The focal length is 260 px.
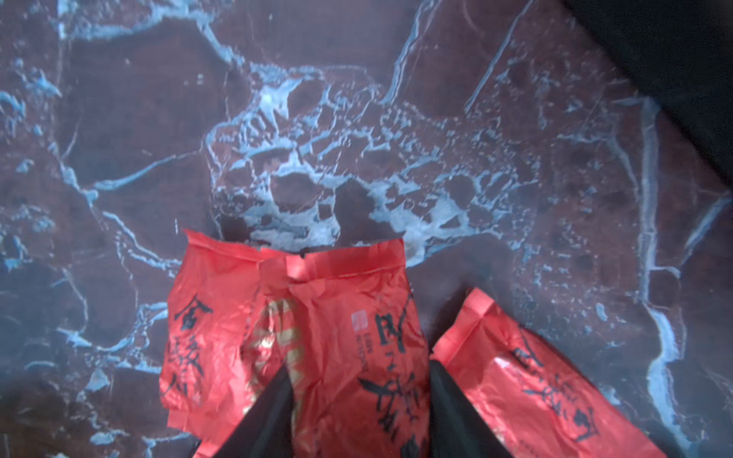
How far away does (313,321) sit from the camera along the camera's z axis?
0.083m

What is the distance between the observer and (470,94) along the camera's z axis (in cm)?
13.4

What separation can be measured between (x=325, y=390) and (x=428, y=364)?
0.034m

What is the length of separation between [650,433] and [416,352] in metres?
0.175

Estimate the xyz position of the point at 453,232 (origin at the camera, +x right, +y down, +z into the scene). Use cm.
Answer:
(5.0, 0.4, 13.9)

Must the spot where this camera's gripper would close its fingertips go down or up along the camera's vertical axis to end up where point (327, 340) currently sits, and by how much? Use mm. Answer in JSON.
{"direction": "up", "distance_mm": 17}

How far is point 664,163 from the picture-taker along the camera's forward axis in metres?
0.136

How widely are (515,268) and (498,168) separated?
0.167ft

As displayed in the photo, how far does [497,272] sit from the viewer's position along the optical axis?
0.140 m

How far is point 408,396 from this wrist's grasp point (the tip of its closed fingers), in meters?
0.022

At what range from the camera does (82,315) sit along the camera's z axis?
0.464ft

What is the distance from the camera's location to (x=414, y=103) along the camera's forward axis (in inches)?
5.28

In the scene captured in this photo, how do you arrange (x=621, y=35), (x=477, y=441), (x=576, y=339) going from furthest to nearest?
(x=576, y=339) → (x=621, y=35) → (x=477, y=441)

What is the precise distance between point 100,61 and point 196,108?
5.4 centimetres

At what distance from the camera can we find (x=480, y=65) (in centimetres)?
13.3

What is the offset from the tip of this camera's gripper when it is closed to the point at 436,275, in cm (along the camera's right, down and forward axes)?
(4.1, -2.5, 4.5)

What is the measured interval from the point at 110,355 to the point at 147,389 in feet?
0.089

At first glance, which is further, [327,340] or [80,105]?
[80,105]

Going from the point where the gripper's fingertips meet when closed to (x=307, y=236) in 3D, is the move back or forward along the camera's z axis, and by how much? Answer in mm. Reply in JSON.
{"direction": "forward", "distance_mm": 43}

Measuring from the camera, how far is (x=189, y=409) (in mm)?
113

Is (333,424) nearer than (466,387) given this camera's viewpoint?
Yes

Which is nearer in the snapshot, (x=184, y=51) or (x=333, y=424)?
(x=333, y=424)

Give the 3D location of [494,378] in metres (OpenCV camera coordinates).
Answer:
(0.063, 0.067, 0.121)

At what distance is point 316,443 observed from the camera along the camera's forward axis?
71mm

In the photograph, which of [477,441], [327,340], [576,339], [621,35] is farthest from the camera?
[576,339]

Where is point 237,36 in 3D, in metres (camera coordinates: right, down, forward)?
(-0.063, -0.090, 0.132)

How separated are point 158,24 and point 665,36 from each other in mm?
234
